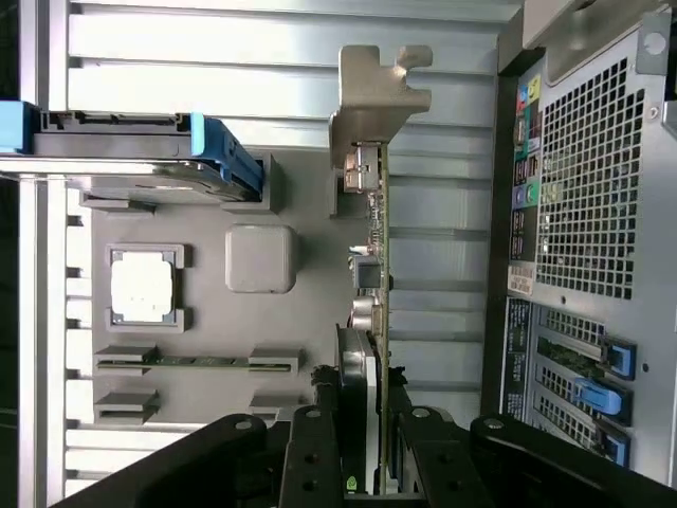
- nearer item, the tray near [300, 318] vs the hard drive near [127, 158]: The hard drive.
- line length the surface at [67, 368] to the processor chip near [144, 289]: 10.1 centimetres.
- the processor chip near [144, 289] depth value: 29.8 centimetres.
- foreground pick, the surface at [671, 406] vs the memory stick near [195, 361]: The surface at [671, 406].
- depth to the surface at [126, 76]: 31.4 centimetres.
